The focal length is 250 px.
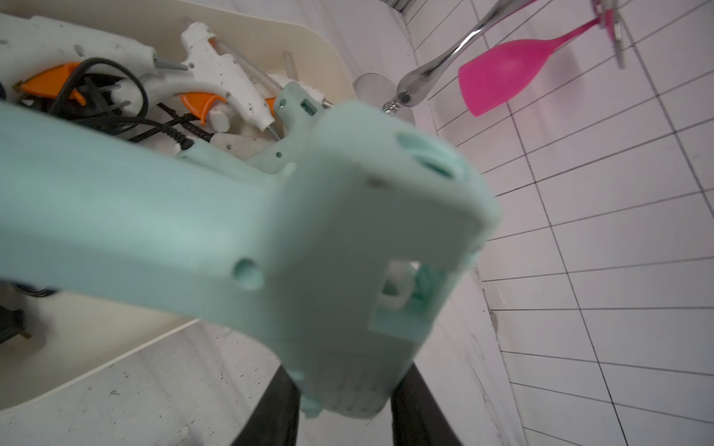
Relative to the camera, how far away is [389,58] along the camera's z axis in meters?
0.557

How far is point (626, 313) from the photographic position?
1.239 feet

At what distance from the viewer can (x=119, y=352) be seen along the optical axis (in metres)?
0.196

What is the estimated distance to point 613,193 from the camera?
1.259ft

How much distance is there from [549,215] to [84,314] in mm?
627

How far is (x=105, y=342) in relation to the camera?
19.4 centimetres

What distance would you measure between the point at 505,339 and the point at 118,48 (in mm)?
687

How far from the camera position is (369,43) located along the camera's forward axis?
52.7 centimetres

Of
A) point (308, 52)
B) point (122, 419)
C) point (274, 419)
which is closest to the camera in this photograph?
point (274, 419)

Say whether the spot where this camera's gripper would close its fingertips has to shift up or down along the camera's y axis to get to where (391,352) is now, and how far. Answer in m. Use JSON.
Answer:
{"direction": "up", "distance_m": 0.021}

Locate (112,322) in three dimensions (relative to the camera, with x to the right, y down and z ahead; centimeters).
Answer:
(-18.7, 7.4, 19.8)

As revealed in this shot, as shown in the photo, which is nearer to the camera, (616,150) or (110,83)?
(110,83)

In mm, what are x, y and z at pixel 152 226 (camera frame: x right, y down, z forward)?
(-32, 1, 41)

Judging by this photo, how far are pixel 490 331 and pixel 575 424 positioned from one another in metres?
0.173

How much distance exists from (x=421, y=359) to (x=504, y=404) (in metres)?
0.226

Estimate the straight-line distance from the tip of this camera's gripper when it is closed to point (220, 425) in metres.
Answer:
0.207

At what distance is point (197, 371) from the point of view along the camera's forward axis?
223 mm

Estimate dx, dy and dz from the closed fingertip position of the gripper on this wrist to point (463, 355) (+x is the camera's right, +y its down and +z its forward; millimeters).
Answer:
(199, 161, 333)

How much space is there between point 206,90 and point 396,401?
282 millimetres

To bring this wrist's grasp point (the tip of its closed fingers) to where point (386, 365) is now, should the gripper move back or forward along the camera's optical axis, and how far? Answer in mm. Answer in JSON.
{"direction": "back", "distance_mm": 30}

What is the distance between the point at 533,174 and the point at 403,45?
409 mm

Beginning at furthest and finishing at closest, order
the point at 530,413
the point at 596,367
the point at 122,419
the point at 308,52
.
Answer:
the point at 530,413 → the point at 596,367 → the point at 308,52 → the point at 122,419

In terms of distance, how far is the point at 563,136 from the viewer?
425 millimetres

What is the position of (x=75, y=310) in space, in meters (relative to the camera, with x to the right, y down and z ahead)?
(-0.206, 0.062, 0.189)

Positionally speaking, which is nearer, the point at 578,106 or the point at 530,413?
the point at 578,106

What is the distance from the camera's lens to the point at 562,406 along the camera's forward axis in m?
0.437

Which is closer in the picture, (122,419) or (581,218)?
(122,419)
